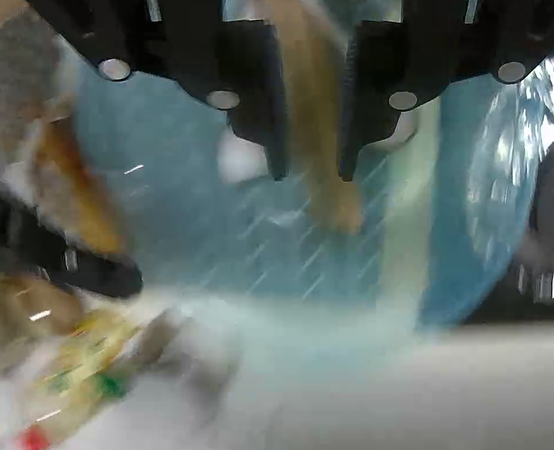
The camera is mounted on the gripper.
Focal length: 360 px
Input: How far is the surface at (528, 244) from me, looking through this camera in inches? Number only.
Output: 9.5
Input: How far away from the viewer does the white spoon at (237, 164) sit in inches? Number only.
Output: 11.1
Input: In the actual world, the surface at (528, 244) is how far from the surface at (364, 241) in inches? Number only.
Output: 5.7
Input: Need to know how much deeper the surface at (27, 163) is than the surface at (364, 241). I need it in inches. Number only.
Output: 3.0
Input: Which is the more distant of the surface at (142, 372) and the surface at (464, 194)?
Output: surface at (142, 372)
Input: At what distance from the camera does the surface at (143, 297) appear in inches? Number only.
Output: 16.8
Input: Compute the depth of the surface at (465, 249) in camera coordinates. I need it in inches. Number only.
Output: 10.6
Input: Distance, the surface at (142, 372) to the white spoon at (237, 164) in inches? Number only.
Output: 9.5
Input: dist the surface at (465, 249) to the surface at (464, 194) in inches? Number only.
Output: 1.9
